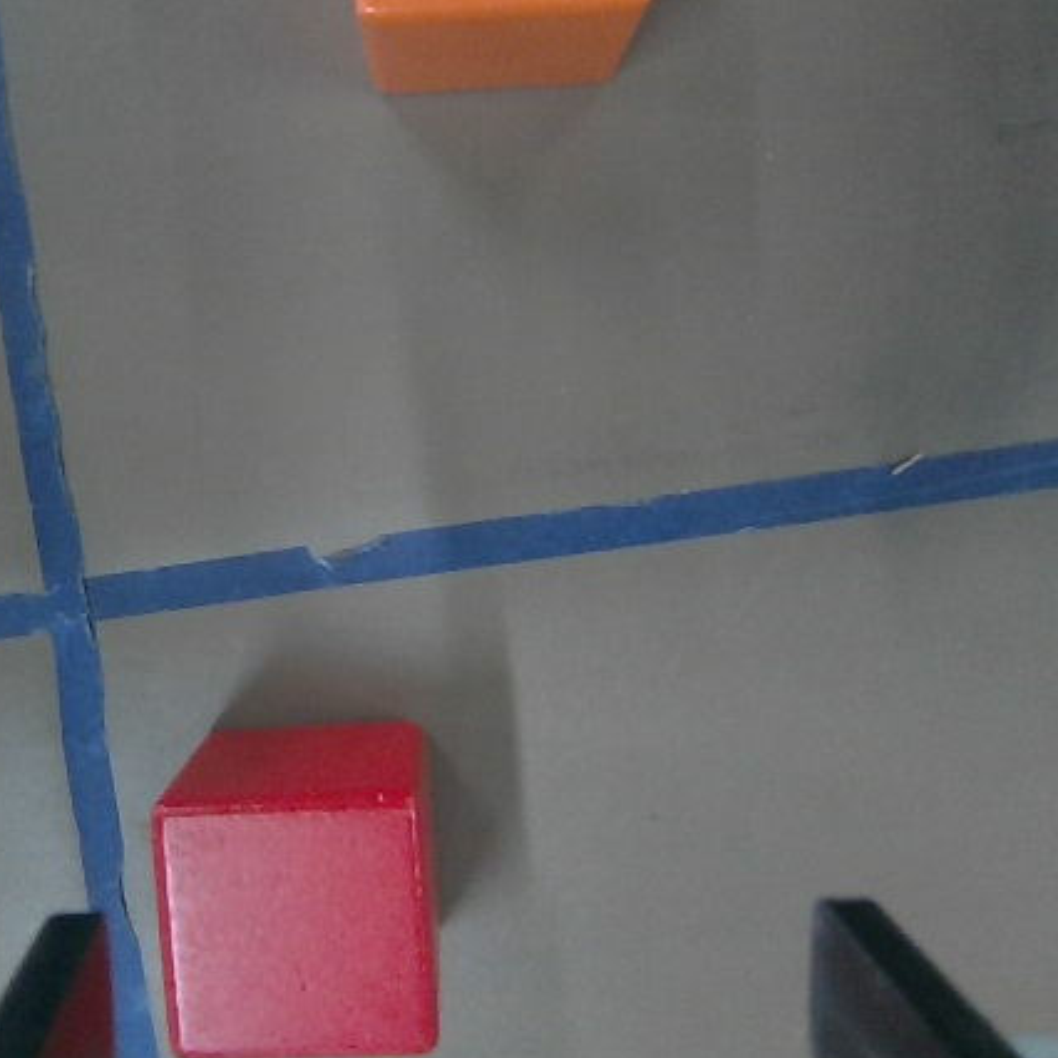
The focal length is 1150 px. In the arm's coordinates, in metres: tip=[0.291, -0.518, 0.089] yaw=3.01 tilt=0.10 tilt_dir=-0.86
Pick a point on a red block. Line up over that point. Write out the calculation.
Red block: pixel (294, 850)
Where the gripper would land: (456, 770)
Gap right in the picture ≈ -0.029 m
Gap up in the picture ≈ -0.003 m
Picture right, in the arm's axes = (cos(yaw), sin(yaw)) = (cos(3.01), sin(3.01)) = (-0.991, 0.131)
Picture up, in the arm's axes = (-sin(yaw), cos(yaw)) = (-0.131, -0.991)
Move = gap right × picture right + gap up × picture up = -0.029 × (-0.991, 0.131) + (-0.003) × (-0.131, -0.991) = (0.029, -0.001) m
New position = tip + move = (0.291, -0.518) + (0.029, -0.001) = (0.320, -0.519) m
Distance to move = √(0.029² + (-0.001)²) = 0.029 m
Lined up before moving (within 0.02 m)? 0.029 ≥ 0.02, so no
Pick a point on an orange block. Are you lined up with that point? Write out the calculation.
Orange block: pixel (470, 3)
Where the gripper would land: (456, 770)
Gap right in the picture ≈ 0.004 m
Gap up in the picture ≈ 0.143 m
Picture right, in the arm's axes = (cos(yaw), sin(yaw)) = (cos(3.01), sin(3.01)) = (-0.991, 0.131)
Picture up, in the arm's axes = (-sin(yaw), cos(yaw)) = (-0.131, -0.991)
Move = gap right × picture right + gap up × picture up = 0.004 × (-0.991, 0.131) + 0.143 × (-0.131, -0.991) = (-0.023, -0.141) m
New position = tip + move = (0.291, -0.518) + (-0.023, -0.141) = (0.268, -0.659) m
Distance to move = √((-0.023)² + (-0.141)²) = 0.143 m
Lined up (within 0.02 m)? 0.143 ≥ 0.02, so no
